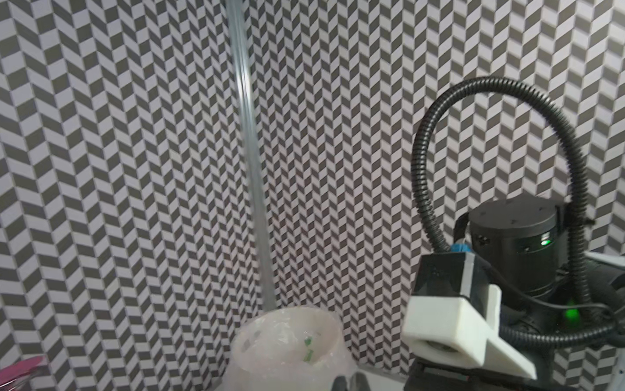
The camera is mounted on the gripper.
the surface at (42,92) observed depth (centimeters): 49.0
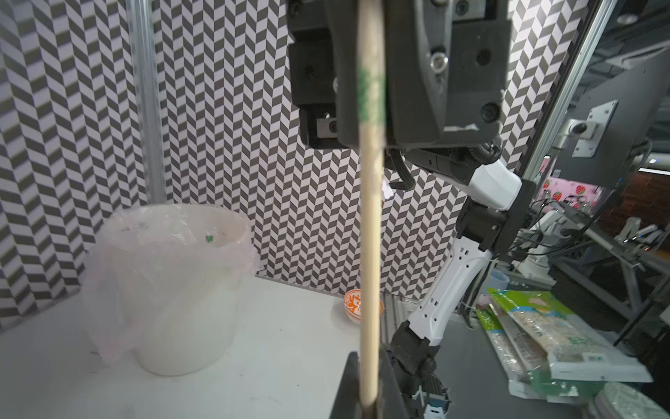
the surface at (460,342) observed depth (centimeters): 65.0
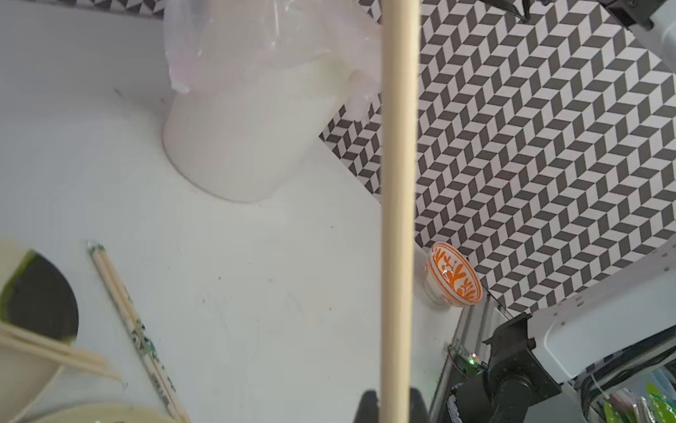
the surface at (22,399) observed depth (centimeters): 27.3
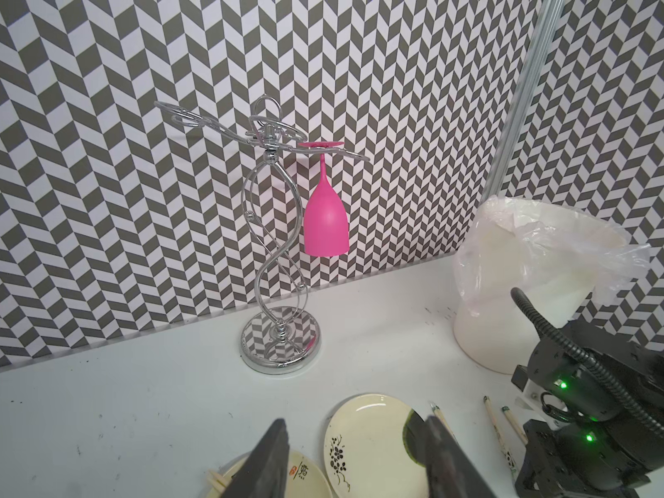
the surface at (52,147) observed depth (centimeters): 38.8
